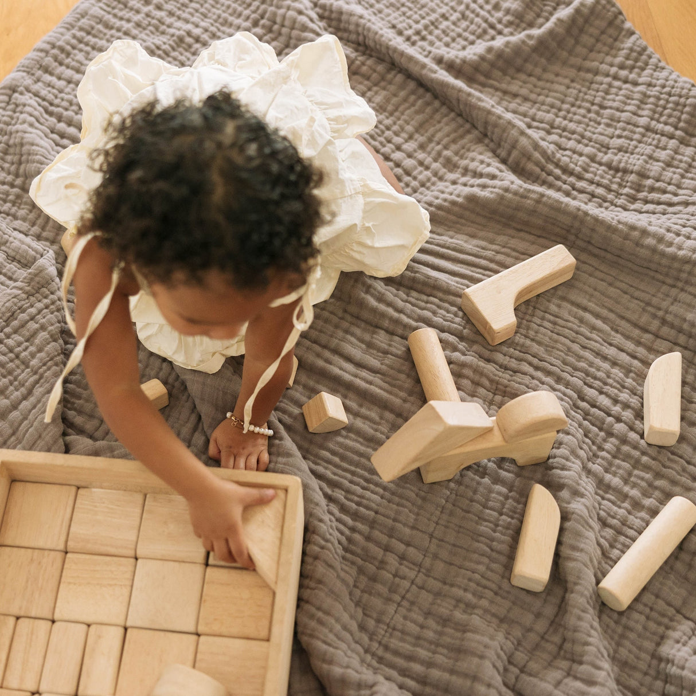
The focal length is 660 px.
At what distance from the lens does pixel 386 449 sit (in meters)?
0.72

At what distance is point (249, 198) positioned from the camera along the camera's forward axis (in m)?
0.51

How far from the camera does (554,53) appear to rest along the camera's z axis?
1.09m

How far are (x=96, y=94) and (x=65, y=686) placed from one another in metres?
0.64

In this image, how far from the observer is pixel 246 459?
0.78m

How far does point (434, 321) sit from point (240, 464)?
328mm

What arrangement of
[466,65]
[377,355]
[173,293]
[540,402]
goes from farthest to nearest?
[466,65], [377,355], [540,402], [173,293]

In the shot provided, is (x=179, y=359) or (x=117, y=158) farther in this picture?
(x=179, y=359)

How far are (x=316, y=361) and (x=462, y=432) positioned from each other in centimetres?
26

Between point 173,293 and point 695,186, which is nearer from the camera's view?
point 173,293

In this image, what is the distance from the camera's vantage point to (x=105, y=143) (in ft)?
2.09

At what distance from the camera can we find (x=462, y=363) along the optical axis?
888 mm

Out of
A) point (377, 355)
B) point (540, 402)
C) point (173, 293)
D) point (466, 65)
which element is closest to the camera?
point (173, 293)

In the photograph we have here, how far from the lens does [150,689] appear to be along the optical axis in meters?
0.60

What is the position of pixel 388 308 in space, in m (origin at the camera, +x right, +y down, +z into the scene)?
(0.06, -0.05, 0.91)

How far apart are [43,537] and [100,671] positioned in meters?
0.14

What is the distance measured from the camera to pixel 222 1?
1101 millimetres

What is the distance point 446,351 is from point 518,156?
1.10 feet

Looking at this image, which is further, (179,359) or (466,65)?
(466,65)

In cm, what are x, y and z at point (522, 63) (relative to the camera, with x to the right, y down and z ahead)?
(28, -46, 108)

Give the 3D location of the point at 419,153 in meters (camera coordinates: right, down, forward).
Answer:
(0.11, -0.30, 1.03)

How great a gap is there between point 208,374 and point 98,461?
0.21 m

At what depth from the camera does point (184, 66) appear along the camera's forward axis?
1053 mm
